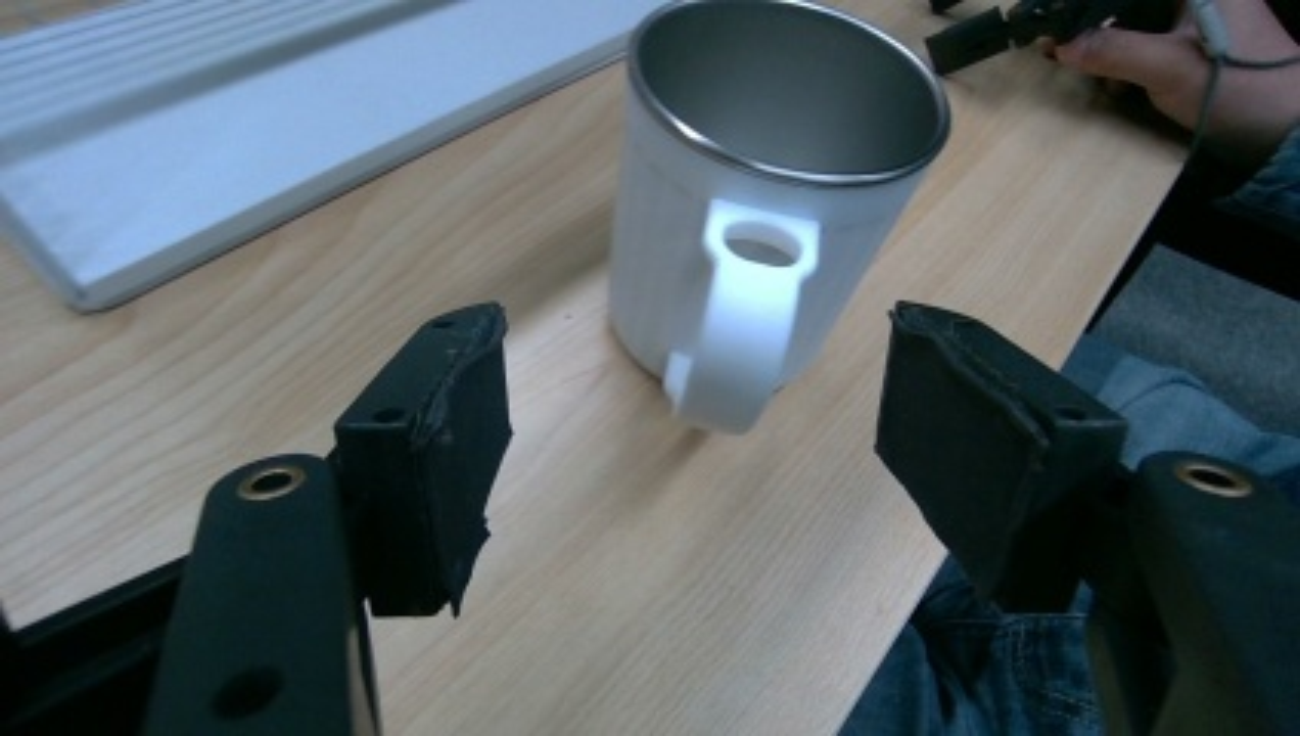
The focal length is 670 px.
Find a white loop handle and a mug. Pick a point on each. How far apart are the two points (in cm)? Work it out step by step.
White loop handle: at (761, 243), depth ≈ 16.2 cm
Mug: at (709, 253), depth ≈ 15.4 cm
Difference in the image plane ≈ 1.4 cm
Depth difference = 16.2 - 15.4 = 0.8 cm
Total distance = sqrt(difference in the image plane^2 + depth difference^2) = sqrt(1.4^2 + 0.8^2) = 1.6 cm
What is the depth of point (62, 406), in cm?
20.3
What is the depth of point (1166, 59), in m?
0.345
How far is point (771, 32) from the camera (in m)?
0.195
